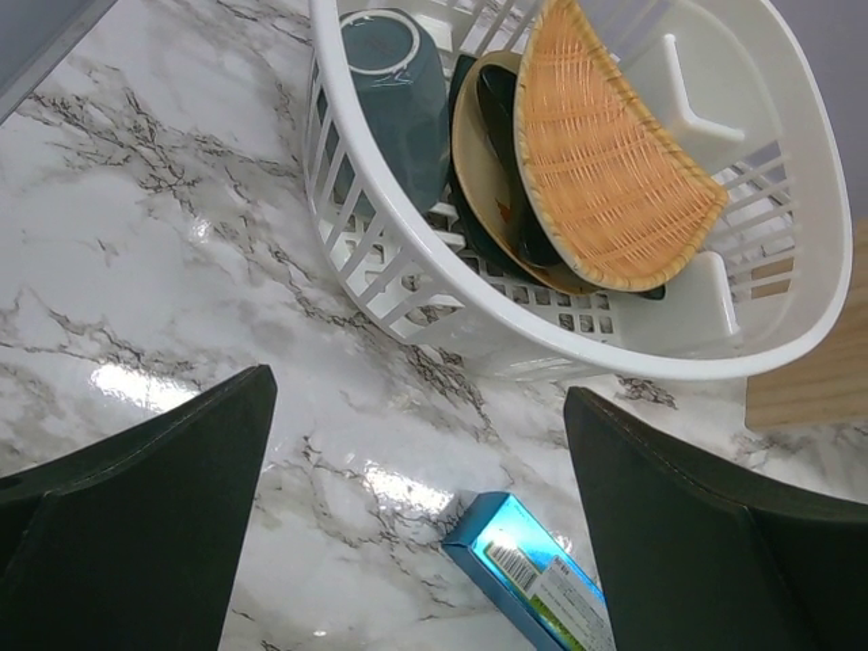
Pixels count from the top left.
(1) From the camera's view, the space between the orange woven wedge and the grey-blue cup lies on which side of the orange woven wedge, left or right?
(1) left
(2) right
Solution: 1
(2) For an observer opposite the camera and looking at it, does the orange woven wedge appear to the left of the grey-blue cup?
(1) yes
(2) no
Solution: 1
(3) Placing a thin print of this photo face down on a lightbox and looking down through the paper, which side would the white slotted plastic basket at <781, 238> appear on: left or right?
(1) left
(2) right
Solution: 1
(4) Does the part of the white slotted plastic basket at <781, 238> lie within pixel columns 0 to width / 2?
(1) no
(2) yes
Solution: 1
